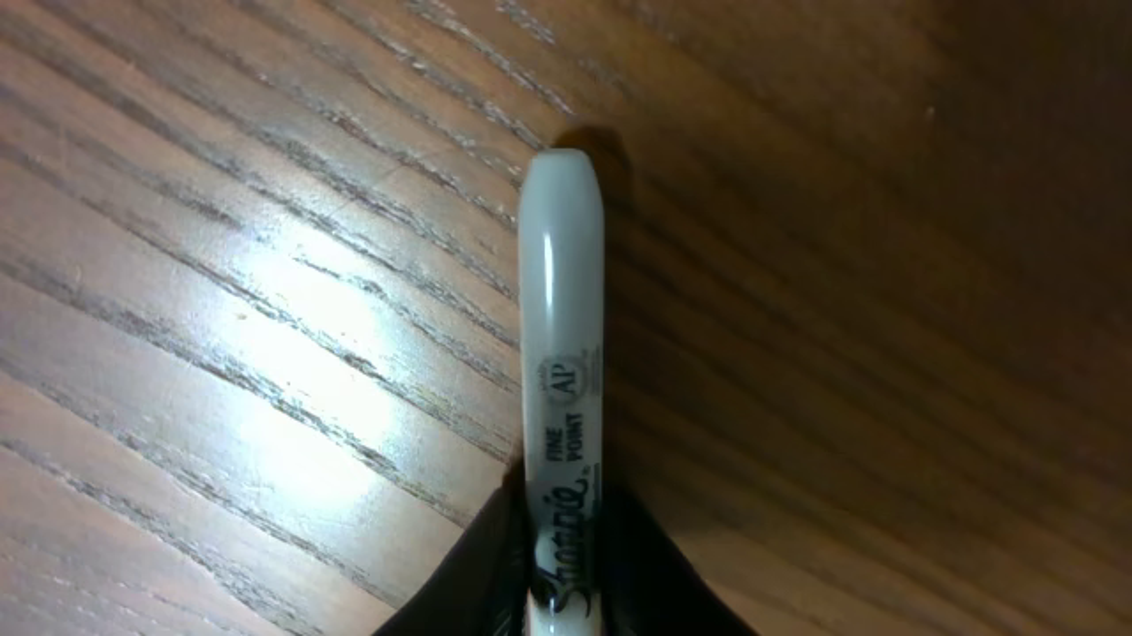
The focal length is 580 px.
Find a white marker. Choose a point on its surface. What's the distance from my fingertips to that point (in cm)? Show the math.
Where the fingertips would meet: pixel (559, 525), depth ≈ 9.5 cm
White marker: pixel (559, 204), depth ≈ 7.3 cm
Forward = object depth − fingertip depth = 7.3 − 9.5 = -2.2 cm
Right of the fingertips ≈ 0.0 cm
Down from the fingertips ≈ -4.9 cm
Distance = √(forward² + right² + down²) = √((-2.2)² + 0.0² + (-4.9)²) = 5.4 cm
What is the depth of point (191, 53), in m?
0.07
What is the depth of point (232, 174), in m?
0.08
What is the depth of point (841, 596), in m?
0.10
